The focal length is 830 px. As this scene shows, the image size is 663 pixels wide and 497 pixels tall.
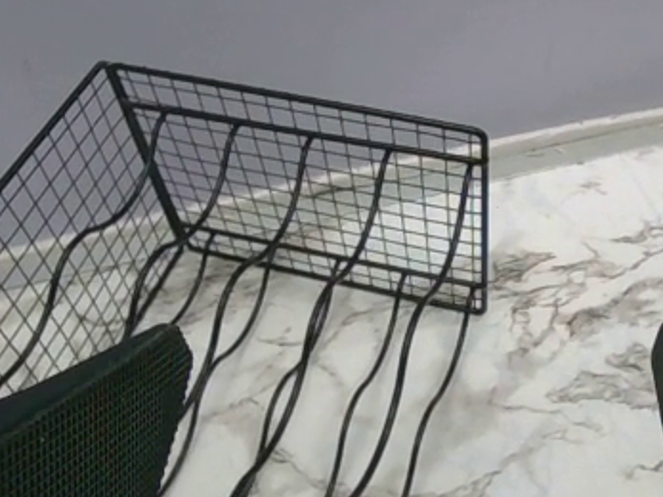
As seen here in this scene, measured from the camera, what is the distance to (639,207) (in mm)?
520

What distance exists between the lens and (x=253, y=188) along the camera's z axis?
0.556 meters

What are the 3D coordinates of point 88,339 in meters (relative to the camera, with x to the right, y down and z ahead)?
(-0.137, 0.052, 0.505)

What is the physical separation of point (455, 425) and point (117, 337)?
207 millimetres

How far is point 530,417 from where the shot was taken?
1.430 feet

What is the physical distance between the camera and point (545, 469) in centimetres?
41.6

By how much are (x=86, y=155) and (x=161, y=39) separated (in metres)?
0.092

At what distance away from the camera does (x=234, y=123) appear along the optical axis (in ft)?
1.503

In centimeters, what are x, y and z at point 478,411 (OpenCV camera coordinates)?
(8.1, 8.8, 44.3)

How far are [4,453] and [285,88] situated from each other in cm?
43.6

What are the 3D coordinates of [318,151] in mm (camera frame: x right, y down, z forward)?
(-7, -64, 554)

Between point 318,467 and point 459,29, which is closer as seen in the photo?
point 318,467

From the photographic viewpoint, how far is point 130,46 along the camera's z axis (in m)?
0.475

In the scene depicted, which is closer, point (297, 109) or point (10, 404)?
point (10, 404)

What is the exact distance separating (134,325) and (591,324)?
0.269m

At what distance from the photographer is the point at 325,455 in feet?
1.434

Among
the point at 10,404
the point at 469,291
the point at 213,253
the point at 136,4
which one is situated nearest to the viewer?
the point at 10,404

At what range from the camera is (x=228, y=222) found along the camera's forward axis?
0.549m

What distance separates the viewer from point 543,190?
539 millimetres

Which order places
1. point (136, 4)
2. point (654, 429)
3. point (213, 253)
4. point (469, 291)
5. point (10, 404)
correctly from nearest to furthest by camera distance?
point (10, 404)
point (654, 429)
point (136, 4)
point (469, 291)
point (213, 253)

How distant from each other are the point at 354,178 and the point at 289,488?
0.218 m

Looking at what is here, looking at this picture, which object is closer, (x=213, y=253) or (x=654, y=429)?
(x=654, y=429)

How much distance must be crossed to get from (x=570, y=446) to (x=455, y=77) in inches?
9.58
